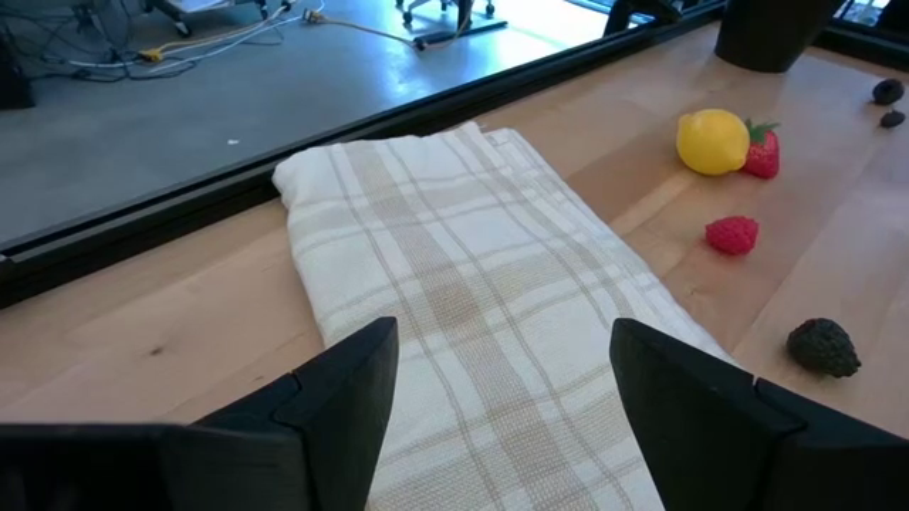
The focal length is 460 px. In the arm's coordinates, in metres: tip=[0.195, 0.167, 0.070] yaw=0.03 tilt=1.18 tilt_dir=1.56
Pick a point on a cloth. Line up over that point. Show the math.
Cloth: pixel (449, 240)
Going straight down, the gripper lands at: (466, 477)
Gap right in the picture ≈ -0.008 m
Gap up in the picture ≈ 0.120 m
Picture right, in the arm's axes = (cos(yaw), sin(yaw)) = (cos(0.03), sin(0.03)) = (1.000, 0.030)
Picture up, in the arm's axes = (-sin(yaw), cos(yaw)) = (-0.030, 1.000)
Move = gap right × picture right + gap up × picture up = -0.008 × (1.000, 0.030) + 0.120 × (-0.030, 1.000) = (-0.012, 0.120) m
Goal = tip + move = (0.195, 0.167) + (-0.012, 0.120) = (0.183, 0.287) m
Length of the move = √((-0.012)² + 0.120²) = 0.121 m
Already lined up (within 0.02 m)? 0.121 ≥ 0.02, so no
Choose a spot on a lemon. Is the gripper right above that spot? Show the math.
Lemon: pixel (712, 139)
Going straight down, the gripper lands at: (466, 477)
Gap right in the picture ≈ 0.175 m
Gap up in the picture ≈ 0.226 m
Picture right, in the arm's axes = (cos(yaw), sin(yaw)) = (cos(0.03), sin(0.03)) = (1.000, 0.030)
Picture up, in the arm's axes = (-sin(yaw), cos(yaw)) = (-0.030, 1.000)
Move = gap right × picture right + gap up × picture up = 0.175 × (1.000, 0.030) + 0.226 × (-0.030, 1.000) = (0.168, 0.231) m
Goal = tip + move = (0.195, 0.167) + (0.168, 0.231) = (0.363, 0.398) m
Length of the move = √(0.168² + 0.231²) = 0.286 m
Lined up (within 0.02 m)? 0.286 ≥ 0.02, so no
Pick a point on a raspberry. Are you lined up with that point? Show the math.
Raspberry: pixel (730, 232)
Going straight down, the gripper lands at: (466, 477)
Gap right in the picture ≈ 0.160 m
Gap up in the picture ≈ 0.144 m
Picture right, in the arm's axes = (cos(yaw), sin(yaw)) = (cos(0.03), sin(0.03)) = (1.000, 0.030)
Picture up, in the arm's axes = (-sin(yaw), cos(yaw)) = (-0.030, 1.000)
Move = gap right × picture right + gap up × picture up = 0.160 × (1.000, 0.030) + 0.144 × (-0.030, 1.000) = (0.156, 0.149) m
Goal = tip + move = (0.195, 0.167) + (0.156, 0.149) = (0.351, 0.316) m
Length of the move = √(0.156² + 0.149²) = 0.216 m
Lined up (within 0.02 m)? 0.216 ≥ 0.02, so no
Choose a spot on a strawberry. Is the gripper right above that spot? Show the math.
Strawberry: pixel (761, 162)
Going straight down, the gripper lands at: (466, 477)
Gap right in the picture ≈ 0.219 m
Gap up in the picture ≈ 0.224 m
Picture right, in the arm's axes = (cos(yaw), sin(yaw)) = (cos(0.03), sin(0.03)) = (1.000, 0.030)
Picture up, in the arm's axes = (-sin(yaw), cos(yaw)) = (-0.030, 1.000)
Move = gap right × picture right + gap up × picture up = 0.219 × (1.000, 0.030) + 0.224 × (-0.030, 1.000) = (0.212, 0.231) m
Goal = tip + move = (0.195, 0.167) + (0.212, 0.231) = (0.407, 0.398) m
Length of the move = √(0.212² + 0.231²) = 0.314 m
Lined up (within 0.02 m)? 0.314 ≥ 0.02, so no
